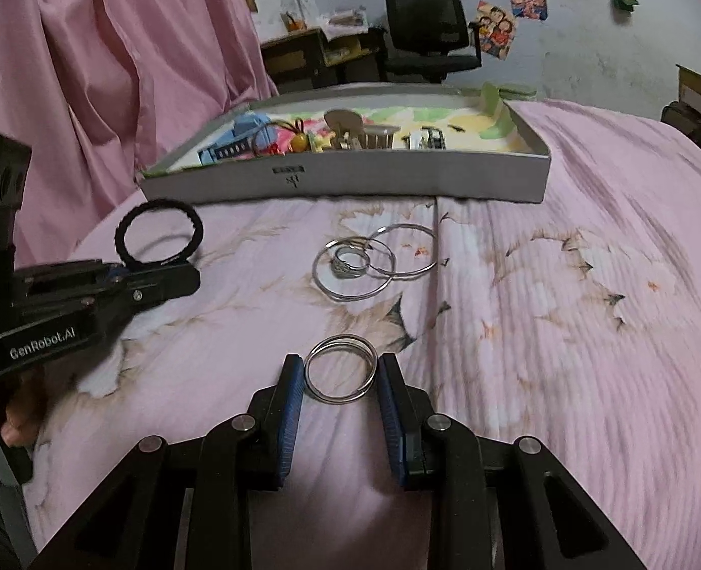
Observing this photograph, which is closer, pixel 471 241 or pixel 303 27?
pixel 471 241

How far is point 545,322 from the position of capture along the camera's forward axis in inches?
4.40

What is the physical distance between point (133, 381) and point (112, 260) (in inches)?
5.33

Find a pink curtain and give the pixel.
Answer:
(106, 70)

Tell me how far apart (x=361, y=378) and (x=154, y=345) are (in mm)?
97

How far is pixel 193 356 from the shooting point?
0.12m

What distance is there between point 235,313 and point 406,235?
10.1 cm

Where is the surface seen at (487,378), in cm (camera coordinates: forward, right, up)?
(10.0, 4.9, -3.3)

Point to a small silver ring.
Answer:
(340, 400)

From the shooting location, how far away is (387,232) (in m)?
0.18

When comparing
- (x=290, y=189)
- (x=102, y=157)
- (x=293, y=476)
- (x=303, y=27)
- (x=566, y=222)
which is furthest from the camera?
(x=303, y=27)

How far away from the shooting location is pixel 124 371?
113 millimetres

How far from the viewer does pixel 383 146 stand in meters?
0.21

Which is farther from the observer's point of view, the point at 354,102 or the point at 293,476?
the point at 354,102

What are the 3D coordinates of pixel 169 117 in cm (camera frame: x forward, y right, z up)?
(63.5, -47.6, 44.8)

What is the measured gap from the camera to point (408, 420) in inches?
3.10

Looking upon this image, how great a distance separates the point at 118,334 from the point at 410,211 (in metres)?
0.18

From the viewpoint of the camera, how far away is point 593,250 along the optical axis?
0.13m

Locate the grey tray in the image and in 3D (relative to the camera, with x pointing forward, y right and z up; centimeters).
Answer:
(343, 181), at (19.8, -0.4, 6.8)

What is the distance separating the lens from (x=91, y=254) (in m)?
0.21
